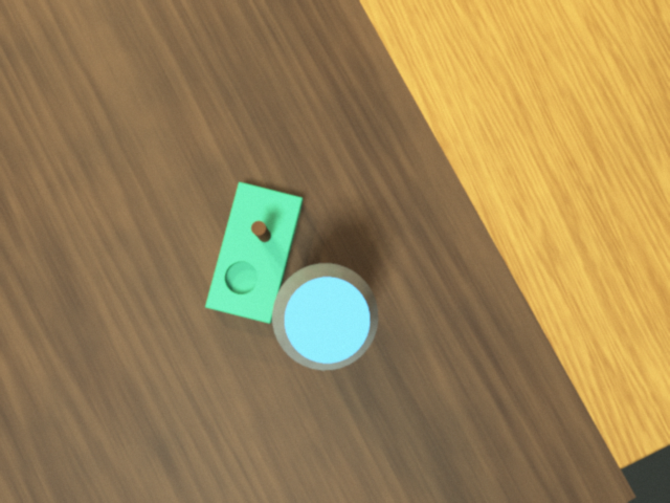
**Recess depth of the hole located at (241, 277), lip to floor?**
Approx. 0.6cm

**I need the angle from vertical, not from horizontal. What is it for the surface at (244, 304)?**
Approx. 90°

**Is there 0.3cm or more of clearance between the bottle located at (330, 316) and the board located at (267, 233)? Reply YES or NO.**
YES

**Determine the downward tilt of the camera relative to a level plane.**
Approx. 85°

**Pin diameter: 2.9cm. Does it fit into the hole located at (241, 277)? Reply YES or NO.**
NO

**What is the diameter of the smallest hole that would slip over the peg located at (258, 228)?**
Approx. 0.7cm

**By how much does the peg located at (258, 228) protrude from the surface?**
Approx. 3.4cm

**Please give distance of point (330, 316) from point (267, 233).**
Approx. 10.5cm

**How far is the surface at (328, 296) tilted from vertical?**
Approx. 90°

